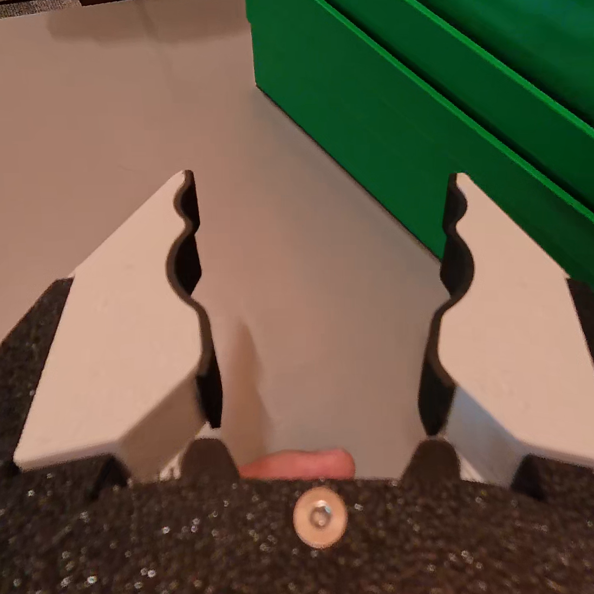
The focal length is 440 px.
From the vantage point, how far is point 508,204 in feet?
0.580

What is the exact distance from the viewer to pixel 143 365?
77mm

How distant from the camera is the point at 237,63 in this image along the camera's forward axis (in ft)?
1.005

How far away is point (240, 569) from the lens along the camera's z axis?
5.2cm

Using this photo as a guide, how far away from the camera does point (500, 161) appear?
6.47 inches

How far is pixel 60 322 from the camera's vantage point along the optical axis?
8.4 centimetres

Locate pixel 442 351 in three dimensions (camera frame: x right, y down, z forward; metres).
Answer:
(0.025, 0.008, 0.076)

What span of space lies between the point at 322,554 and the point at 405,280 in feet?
0.692

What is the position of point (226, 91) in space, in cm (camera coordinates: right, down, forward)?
(-5.0, -14.9, 29.4)

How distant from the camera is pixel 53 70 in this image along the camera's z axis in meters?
0.283

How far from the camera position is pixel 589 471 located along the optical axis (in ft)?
0.202

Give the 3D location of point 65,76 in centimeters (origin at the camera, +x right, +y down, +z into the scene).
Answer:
(-15.6, -15.1, 28.2)

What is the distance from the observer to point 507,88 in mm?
144
